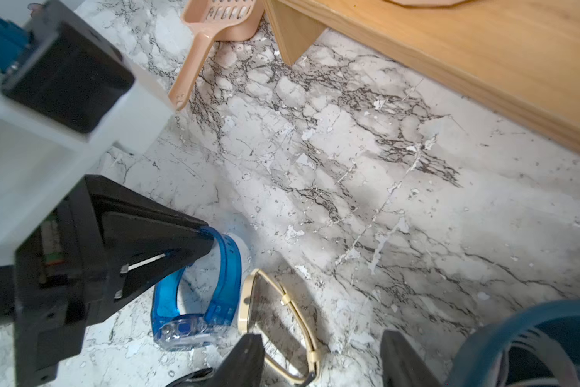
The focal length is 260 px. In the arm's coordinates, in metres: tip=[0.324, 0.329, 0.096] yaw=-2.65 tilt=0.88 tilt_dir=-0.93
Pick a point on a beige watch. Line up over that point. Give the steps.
Beige watch: at (300, 382)
Where the gripper would land: (336, 335)
Error right in the picture: about -0.022 m
Error up in the picture: about -0.024 m
Picture right, in the arm's axes = (cos(yaw), sin(yaw)) = (cos(-2.65), sin(-2.65)) = (-0.882, -0.472)
Picture up, in the arm's axes = (-sin(yaw), cos(yaw)) = (0.472, -0.882)
Move = error right * picture right + error up * picture up = -0.022 * (-0.882, -0.472) + (-0.024) * (0.472, -0.882) = (0.008, 0.032) m
New position = tip + move = (0.324, 0.329) + (0.008, 0.032) = (0.332, 0.361) m
Distance to move = sqrt(0.008^2 + 0.032^2) = 0.033 m
Lined up to begin with (within 0.02 m)? 0.033 >= 0.02, so no
